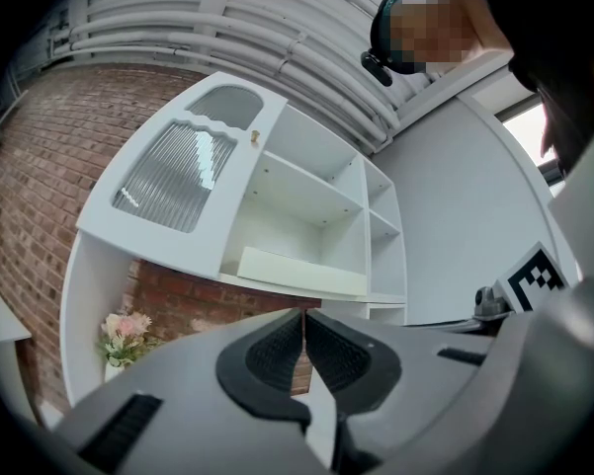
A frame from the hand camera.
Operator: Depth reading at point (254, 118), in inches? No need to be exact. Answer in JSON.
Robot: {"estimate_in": 14}
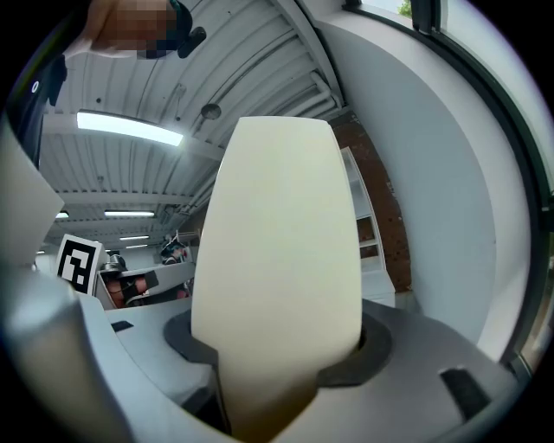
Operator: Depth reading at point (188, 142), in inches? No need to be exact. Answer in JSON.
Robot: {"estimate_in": 58}
